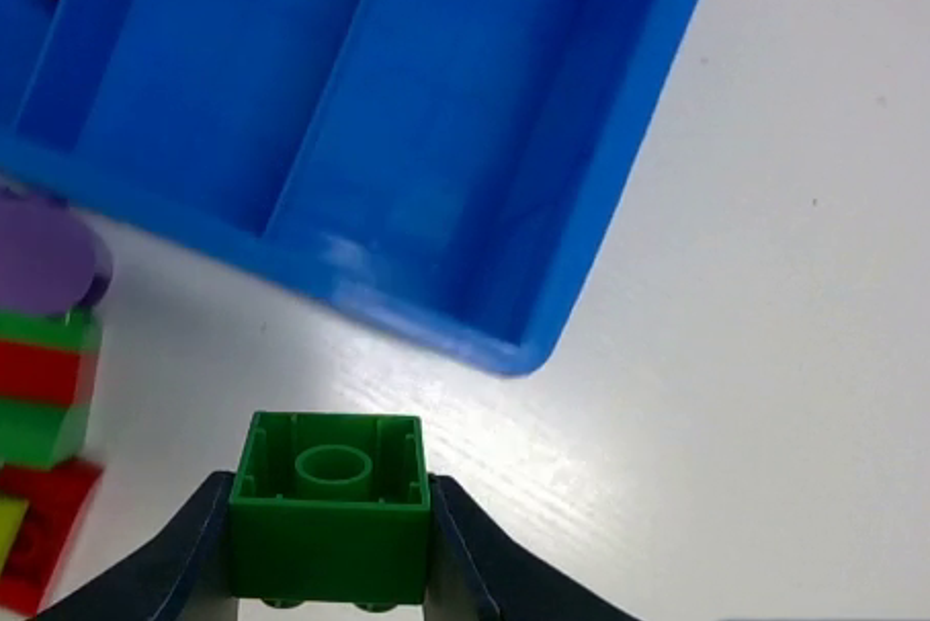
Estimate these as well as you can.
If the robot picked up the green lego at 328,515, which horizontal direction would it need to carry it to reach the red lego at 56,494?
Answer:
Left.
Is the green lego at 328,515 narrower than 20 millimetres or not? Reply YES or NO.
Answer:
NO.
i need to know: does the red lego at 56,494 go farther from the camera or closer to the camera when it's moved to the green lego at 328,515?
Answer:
Closer.
